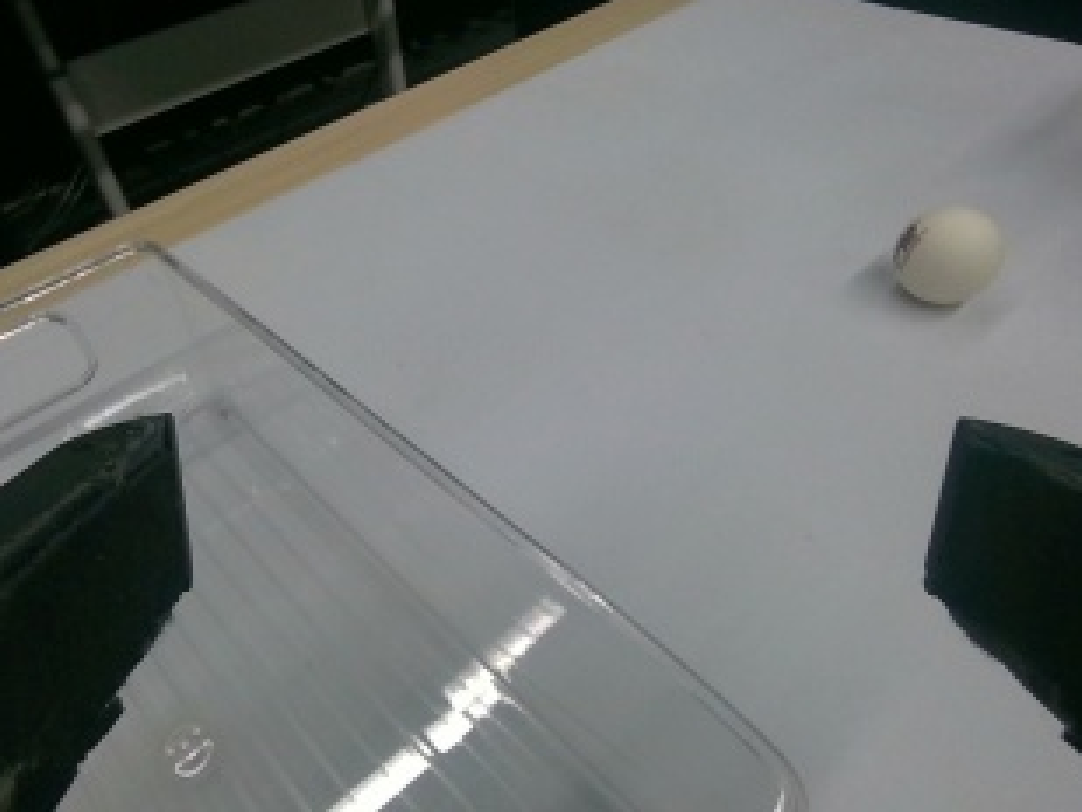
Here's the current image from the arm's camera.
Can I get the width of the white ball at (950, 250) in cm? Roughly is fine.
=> 4 centimeters.
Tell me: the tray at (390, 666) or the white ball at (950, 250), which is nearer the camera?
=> The tray.
